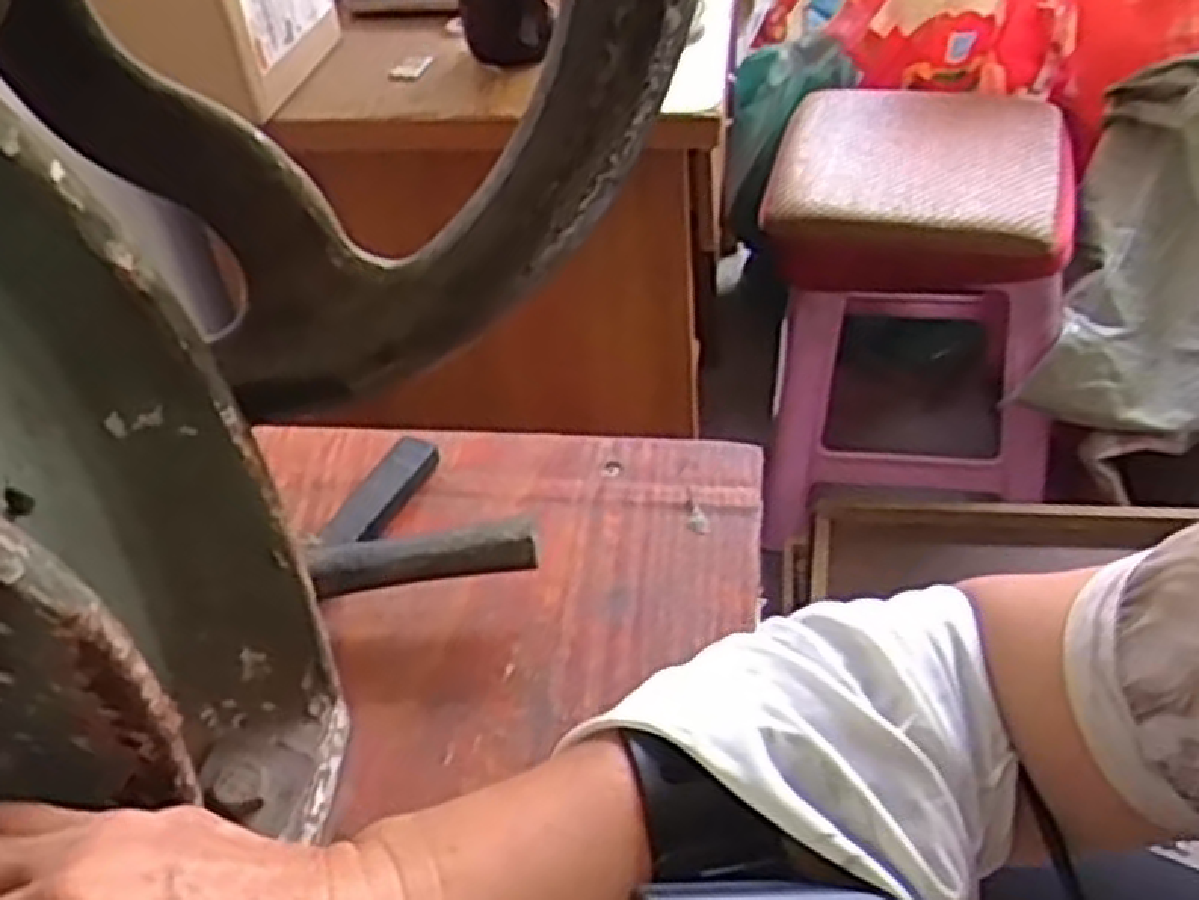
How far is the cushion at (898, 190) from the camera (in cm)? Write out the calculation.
Edge pixels: (764, 190), (1075, 190)
True size ≈ 36.1 cm
Size in pixels = 1075 - 764 = 311 px
Focal length ≈ 1170 px
Distance from the camera = focal length · true size / size in pixels = 1170 · 36.1 / 311 = 135.8 cm
